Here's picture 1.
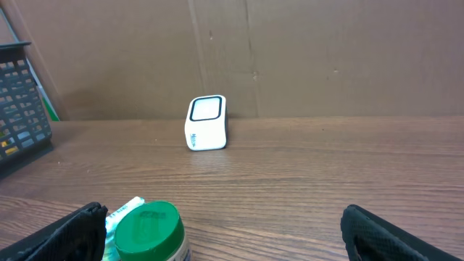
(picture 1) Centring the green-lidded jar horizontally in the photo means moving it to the right.
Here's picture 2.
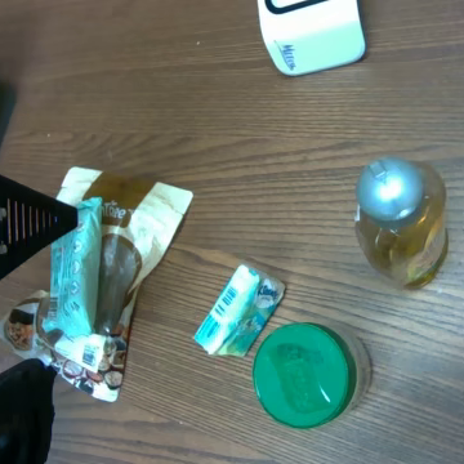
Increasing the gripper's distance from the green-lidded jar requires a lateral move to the left.
